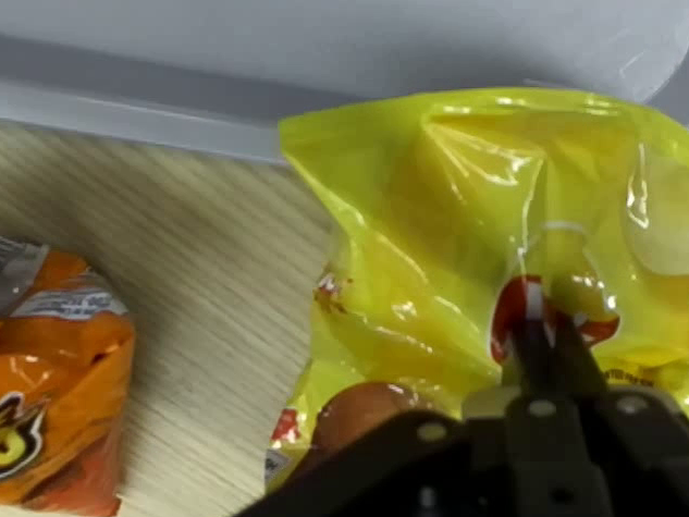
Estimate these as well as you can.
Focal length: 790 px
The distance from the camera to pixel (279, 378) is 0.27m.
Between pixel (101, 296) and the yellow chip bag at (445, 164), the one more in the foreground is the yellow chip bag at (445, 164).
The camera sees pixel (540, 137) at a depth of 0.16m.
Between pixel (549, 123) and pixel (220, 154), the one closer to the camera is pixel (549, 123).
The camera depth at pixel (20, 471) is 0.20m.
The estimated depth of pixel (69, 73) from the camera is 0.22m.
